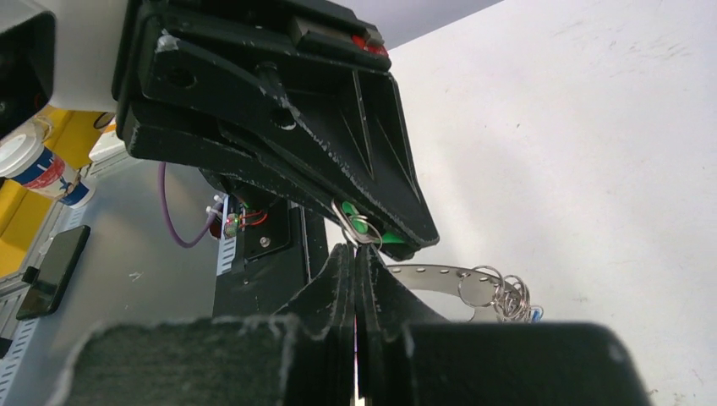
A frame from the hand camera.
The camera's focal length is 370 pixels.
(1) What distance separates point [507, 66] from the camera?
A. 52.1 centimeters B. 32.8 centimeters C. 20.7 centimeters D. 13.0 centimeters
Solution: A
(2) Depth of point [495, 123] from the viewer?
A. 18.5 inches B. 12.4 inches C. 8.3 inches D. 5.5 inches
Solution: A
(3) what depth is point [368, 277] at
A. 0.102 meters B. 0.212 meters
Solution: A
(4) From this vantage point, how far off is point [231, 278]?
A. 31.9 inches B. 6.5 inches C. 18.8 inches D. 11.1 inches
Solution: C
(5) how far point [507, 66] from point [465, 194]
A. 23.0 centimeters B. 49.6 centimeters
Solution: A
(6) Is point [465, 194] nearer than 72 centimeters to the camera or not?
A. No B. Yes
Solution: B
